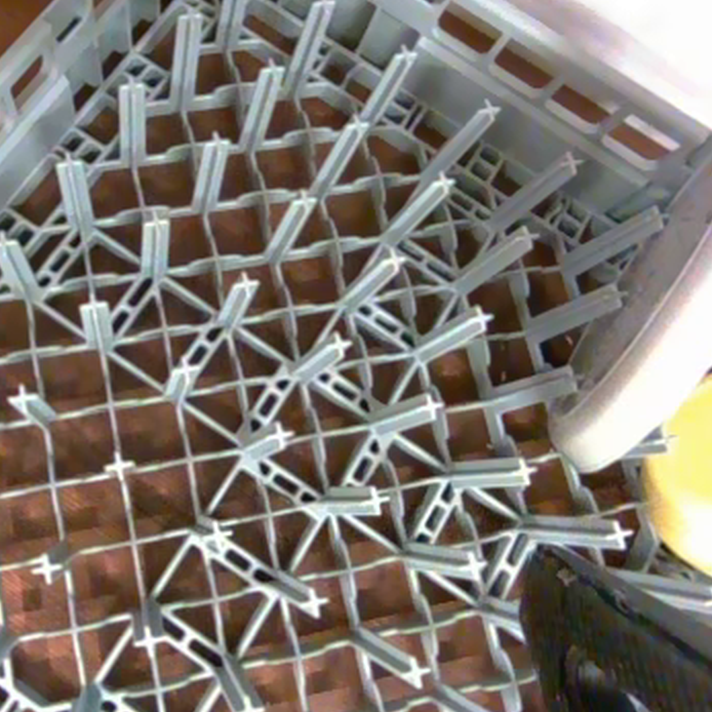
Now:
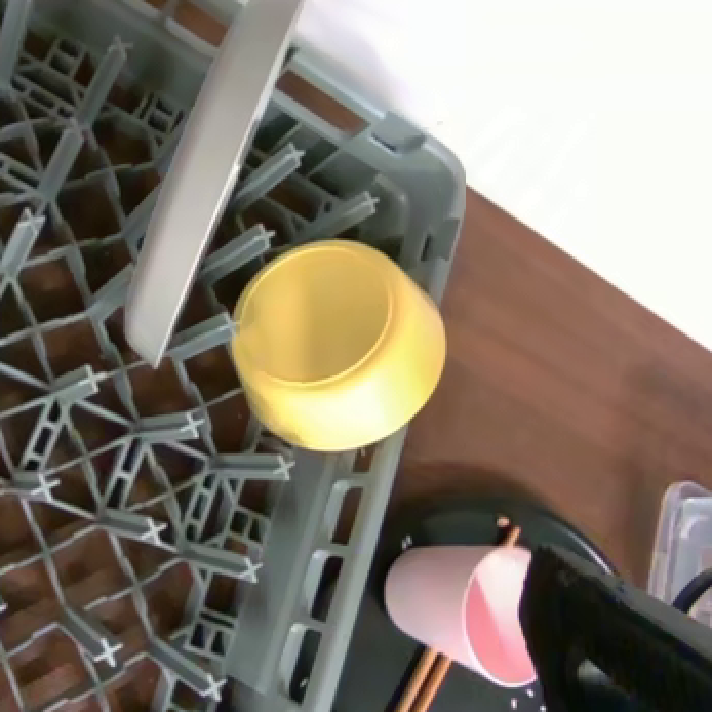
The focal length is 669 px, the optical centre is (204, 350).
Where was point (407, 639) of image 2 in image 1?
out of view
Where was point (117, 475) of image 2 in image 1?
[501, 566]
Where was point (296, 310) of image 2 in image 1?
out of view
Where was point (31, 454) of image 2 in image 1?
[423, 529]
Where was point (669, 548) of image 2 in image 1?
out of view
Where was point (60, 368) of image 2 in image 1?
[456, 452]
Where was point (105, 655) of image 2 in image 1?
out of view
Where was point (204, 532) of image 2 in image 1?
hidden
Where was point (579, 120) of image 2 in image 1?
out of view
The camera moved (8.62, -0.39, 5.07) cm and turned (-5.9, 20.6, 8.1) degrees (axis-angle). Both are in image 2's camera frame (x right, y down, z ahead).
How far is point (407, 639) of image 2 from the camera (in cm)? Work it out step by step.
In image 1: out of view, so can't triangulate
Depth ~ 45.0 cm
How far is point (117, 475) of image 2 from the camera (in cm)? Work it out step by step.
In image 1: (501, 566)
Lens distortion: small
With the camera's turn undone = (501, 566) rotated by (5.9, -20.6, -8.1) degrees = (259, 453)
Disparity in x = 259 - 117 = 142 px
Pixels from centre = 259 - 204 = 55 px
Depth = (focal length * move right - pixels from centre * move ahead) / disparity = (669 * 8.62 - 55 * 5.07) / 142 = (5766.78 - 278.85) / 142 = 5487.93 / 142 = 38.6 cm
